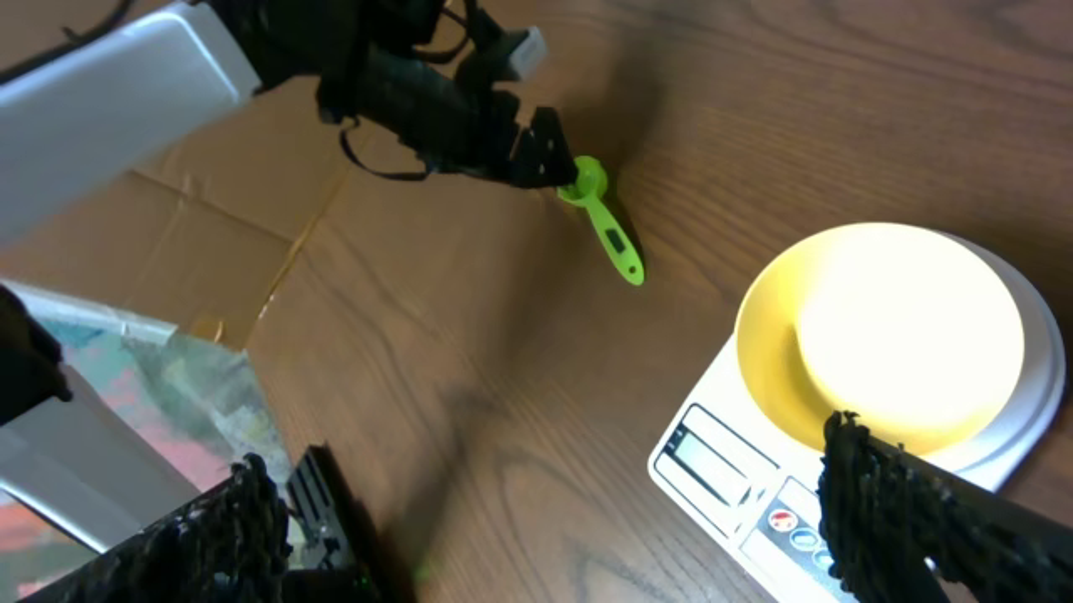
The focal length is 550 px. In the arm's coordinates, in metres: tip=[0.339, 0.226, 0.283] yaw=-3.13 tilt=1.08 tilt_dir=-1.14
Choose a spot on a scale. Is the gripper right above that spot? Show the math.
Scale: pixel (731, 468)
Where the gripper would land: (851, 570)
Error right in the picture ≈ -0.049 m
Error up in the picture ≈ 0.058 m
Picture right, in the arm's axes = (cos(yaw), sin(yaw)) = (cos(-3.13), sin(-3.13)) = (-1.000, -0.012)
Picture up, in the arm's axes = (-sin(yaw), cos(yaw)) = (0.012, -1.000)
Move = error right · picture right + error up · picture up = -0.049 · (-1.000, -0.012) + 0.058 · (0.012, -1.000) = (0.050, -0.057) m
New position = tip + move = (0.339, 0.226) + (0.050, -0.057) = (0.389, 0.169) m
Distance to move = √(0.050² + (-0.057)²) = 0.076 m
Lined up (within 0.02 m)? 0.076 ≥ 0.02, so no
